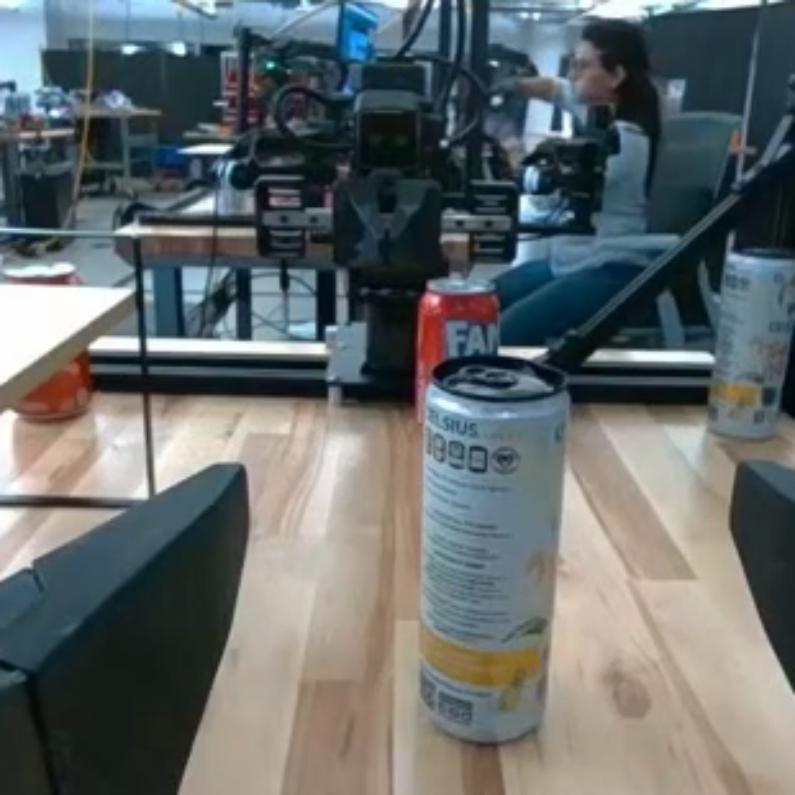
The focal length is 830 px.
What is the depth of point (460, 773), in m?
0.34
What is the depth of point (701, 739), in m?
0.36
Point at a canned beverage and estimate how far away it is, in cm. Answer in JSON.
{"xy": [496, 403], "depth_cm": 31.4}
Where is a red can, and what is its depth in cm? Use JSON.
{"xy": [460, 301], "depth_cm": 65.8}
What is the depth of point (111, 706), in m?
0.07
